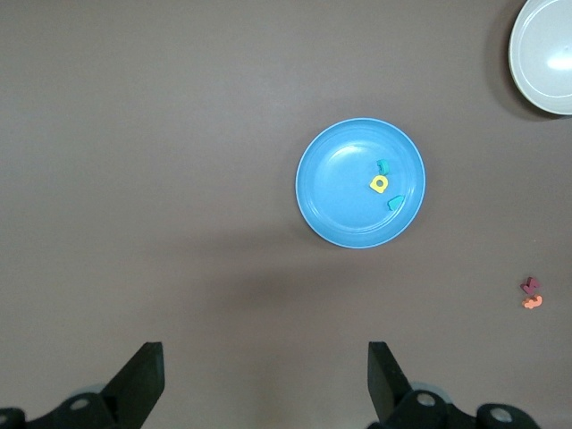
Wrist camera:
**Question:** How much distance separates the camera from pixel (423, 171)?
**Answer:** That's 51.8 cm.

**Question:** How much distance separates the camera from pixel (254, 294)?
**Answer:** That's 57.3 cm.

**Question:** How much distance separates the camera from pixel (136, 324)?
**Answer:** That's 57.7 cm.

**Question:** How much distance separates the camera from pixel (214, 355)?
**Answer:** That's 59.1 cm.

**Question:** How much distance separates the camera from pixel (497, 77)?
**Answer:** That's 52.1 cm.

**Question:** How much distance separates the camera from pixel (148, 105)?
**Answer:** That's 51.6 cm.

